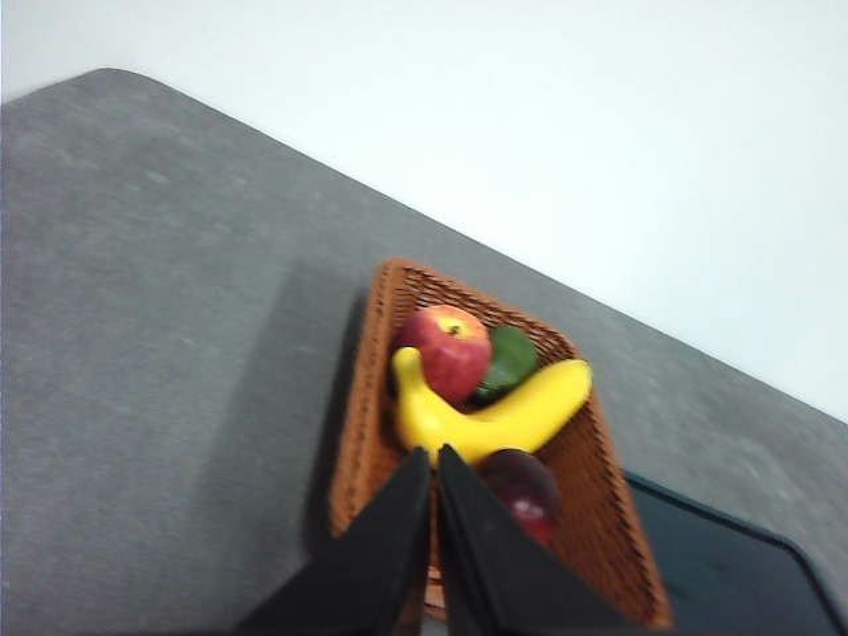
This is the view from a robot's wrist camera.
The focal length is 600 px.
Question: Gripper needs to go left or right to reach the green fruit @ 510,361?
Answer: right

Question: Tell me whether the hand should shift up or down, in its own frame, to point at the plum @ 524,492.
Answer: Go down.

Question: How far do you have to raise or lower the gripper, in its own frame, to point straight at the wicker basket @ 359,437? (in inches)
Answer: It's 3.7in down.

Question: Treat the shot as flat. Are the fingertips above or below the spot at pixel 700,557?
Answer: The fingertips appear above the spot at pixel 700,557 in the shot.

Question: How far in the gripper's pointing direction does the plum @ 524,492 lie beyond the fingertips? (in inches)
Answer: Looks like 6.8in.

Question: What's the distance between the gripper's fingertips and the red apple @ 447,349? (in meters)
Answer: I estimate 0.275m.

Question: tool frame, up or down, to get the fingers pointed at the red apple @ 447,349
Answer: It's down.

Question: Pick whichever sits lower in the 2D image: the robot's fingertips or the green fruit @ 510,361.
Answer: The robot's fingertips are lower in the 2D image.

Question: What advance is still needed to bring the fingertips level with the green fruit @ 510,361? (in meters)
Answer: The green fruit @ 510,361 is 0.314m ahead.

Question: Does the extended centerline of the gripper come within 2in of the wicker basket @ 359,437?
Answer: no

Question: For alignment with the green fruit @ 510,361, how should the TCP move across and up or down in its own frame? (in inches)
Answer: Go 2.3in right and 4.7in down.

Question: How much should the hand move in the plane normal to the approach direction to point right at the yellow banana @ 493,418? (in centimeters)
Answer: You'd move 3.8cm right and 13.0cm down.

